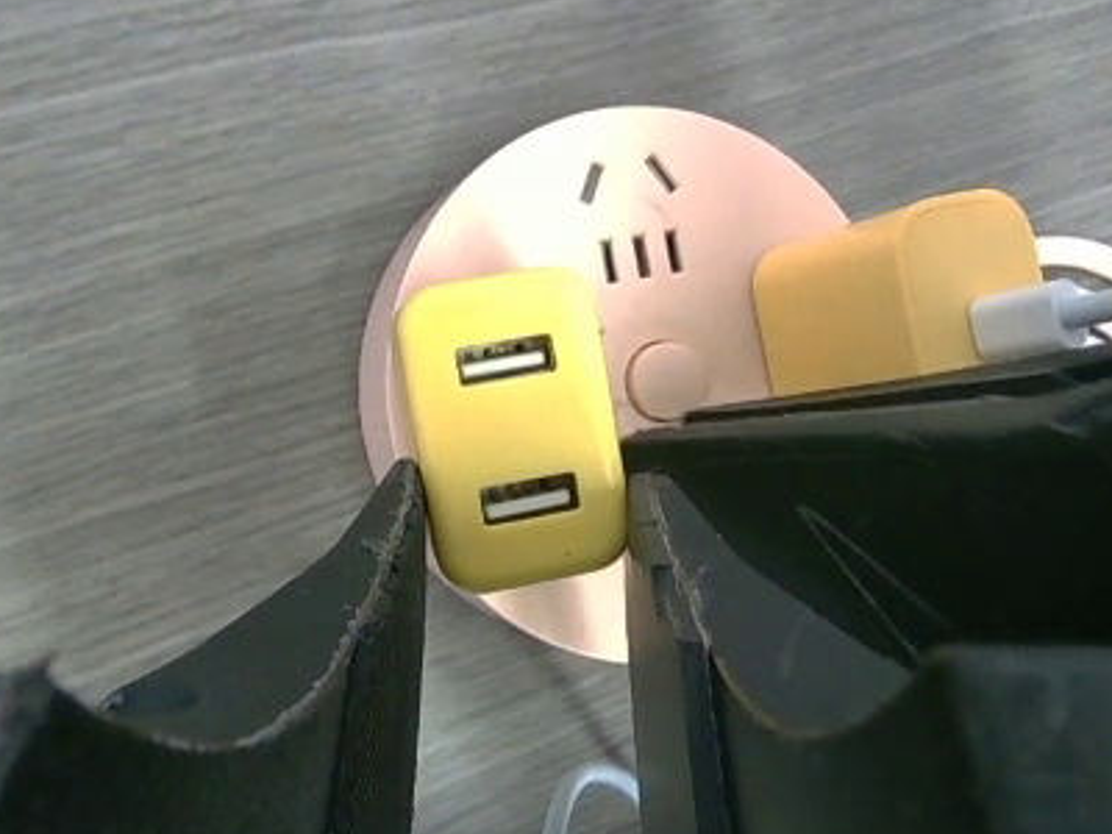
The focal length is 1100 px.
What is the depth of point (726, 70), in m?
0.234
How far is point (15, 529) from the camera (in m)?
0.185
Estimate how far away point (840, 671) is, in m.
0.081
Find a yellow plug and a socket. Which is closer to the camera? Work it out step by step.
Yellow plug: at (501, 354), depth ≈ 13.7 cm
Socket: at (663, 204), depth ≈ 19.4 cm
Depths: 13.7 < 19.4
Closer to the camera: yellow plug
